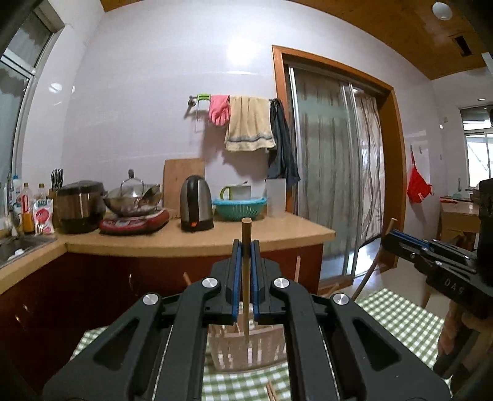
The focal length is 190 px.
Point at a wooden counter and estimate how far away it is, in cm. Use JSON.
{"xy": [197, 240], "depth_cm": 66.0}
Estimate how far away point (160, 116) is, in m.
1.076
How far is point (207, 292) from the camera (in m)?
0.071
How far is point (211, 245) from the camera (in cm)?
61.5
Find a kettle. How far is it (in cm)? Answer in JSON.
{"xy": [196, 203], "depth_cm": 76.1}
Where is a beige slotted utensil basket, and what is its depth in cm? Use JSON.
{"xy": [265, 352], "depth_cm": 28.2}
